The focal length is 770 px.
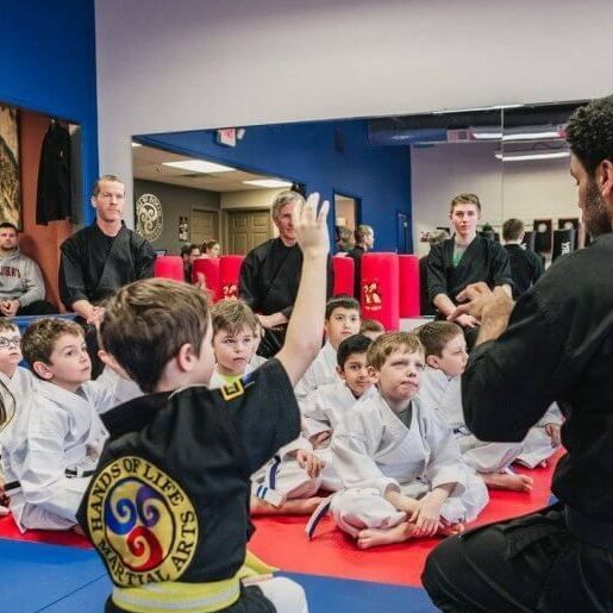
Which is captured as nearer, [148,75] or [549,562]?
[549,562]

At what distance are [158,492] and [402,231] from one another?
16.7ft

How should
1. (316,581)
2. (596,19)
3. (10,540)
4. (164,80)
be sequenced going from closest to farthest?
(316,581) → (10,540) → (596,19) → (164,80)

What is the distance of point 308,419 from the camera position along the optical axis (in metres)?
4.44

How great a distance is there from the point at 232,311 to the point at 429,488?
133cm

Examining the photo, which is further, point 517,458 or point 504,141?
point 504,141

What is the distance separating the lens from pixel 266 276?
5837mm

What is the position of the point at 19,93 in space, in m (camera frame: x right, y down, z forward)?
(-2.51, -1.86, 6.88)

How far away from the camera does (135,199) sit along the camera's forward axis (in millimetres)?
7658

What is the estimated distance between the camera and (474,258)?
6132mm

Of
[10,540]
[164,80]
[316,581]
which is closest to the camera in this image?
[316,581]

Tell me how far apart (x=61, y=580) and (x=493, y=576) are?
1582 mm

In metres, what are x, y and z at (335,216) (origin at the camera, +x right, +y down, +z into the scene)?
(0.26, -0.81, 7.01)

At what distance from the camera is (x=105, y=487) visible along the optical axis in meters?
1.94

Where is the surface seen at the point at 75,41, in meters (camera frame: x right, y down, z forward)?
(-2.18, -2.51, 7.45)

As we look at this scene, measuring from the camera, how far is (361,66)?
268 inches

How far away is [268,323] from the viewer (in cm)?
563

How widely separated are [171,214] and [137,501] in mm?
6683

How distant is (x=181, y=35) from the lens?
24.1 feet

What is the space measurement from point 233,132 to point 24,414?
422cm

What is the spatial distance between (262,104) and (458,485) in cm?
463

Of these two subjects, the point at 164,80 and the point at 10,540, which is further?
the point at 164,80

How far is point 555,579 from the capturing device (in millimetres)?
2122
